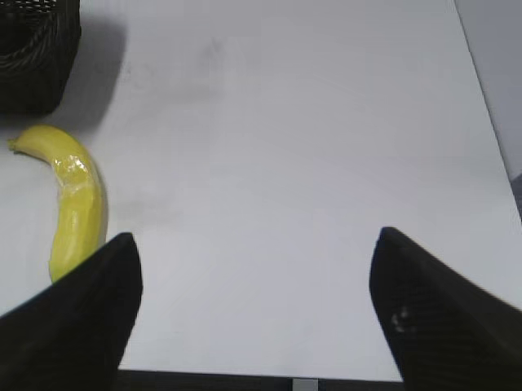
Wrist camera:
Taken left-right from the claw, the basket at pixel (x=41, y=30) is located nineteen centimetres left.
From where the picture was taken, the basket at pixel (x=41, y=30) is about thirty-seven centimetres away.
In the gripper's frame, the basket at pixel (x=41, y=30) sits relative to its pointing line, up or down, at five centimetres up.
